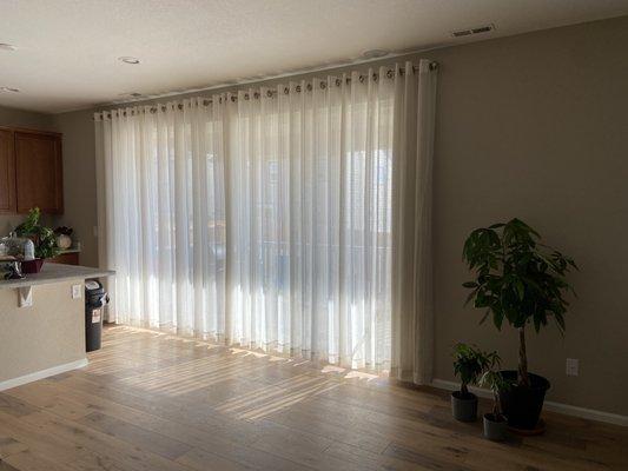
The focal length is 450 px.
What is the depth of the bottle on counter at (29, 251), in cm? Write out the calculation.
Edges: (29, 238), (29, 260)
True size: about 19.3 cm
Size in the image = 260 - 238 = 22 px
Depth = focal length * true size / size in the image = 450 * 19.3 / 22 = 394.8 cm
